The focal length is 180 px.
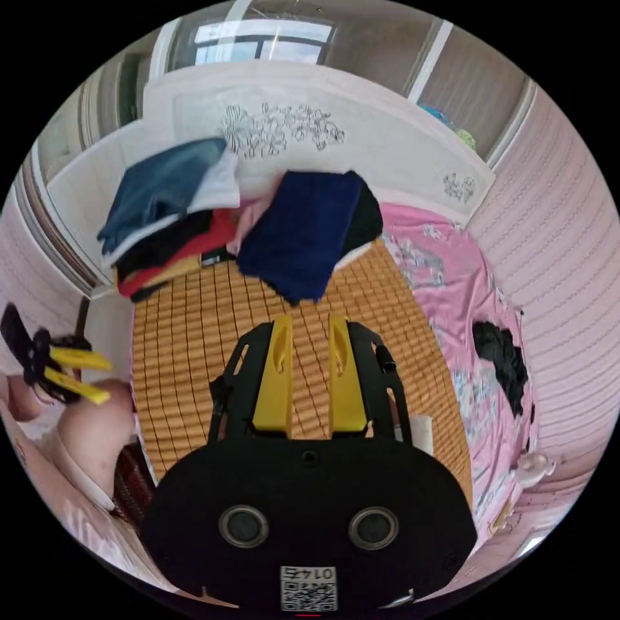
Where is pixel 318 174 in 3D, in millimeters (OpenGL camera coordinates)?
(24, 396, -419)

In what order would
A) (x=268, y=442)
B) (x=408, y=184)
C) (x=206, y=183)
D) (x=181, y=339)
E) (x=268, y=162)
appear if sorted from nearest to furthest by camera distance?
(x=268, y=442) → (x=206, y=183) → (x=181, y=339) → (x=268, y=162) → (x=408, y=184)

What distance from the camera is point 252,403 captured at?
0.211 ft

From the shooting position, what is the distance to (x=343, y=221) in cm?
40.3

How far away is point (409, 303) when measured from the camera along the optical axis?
1.911 feet

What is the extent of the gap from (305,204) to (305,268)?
16.9cm

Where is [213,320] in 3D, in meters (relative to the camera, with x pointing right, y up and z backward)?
(-0.247, -0.014, -0.423)

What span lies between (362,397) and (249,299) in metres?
0.45

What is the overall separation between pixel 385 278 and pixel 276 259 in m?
0.39

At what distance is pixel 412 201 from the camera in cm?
81.7

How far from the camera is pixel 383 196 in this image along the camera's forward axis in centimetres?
75.8

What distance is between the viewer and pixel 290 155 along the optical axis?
50.1 cm

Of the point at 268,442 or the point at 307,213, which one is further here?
the point at 307,213

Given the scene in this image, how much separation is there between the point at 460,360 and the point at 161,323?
3.252ft

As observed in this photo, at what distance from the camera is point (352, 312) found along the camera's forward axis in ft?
1.69

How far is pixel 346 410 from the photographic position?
0.06 metres

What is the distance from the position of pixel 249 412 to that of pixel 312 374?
0.38m

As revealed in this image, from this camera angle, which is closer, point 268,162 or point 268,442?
point 268,442

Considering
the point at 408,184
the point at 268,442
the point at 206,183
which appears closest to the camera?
the point at 268,442

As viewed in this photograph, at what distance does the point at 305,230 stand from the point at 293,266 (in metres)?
0.09

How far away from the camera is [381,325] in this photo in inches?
20.47

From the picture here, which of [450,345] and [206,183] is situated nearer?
[206,183]

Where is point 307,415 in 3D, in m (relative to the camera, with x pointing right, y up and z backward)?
(-0.006, -0.229, -0.377)
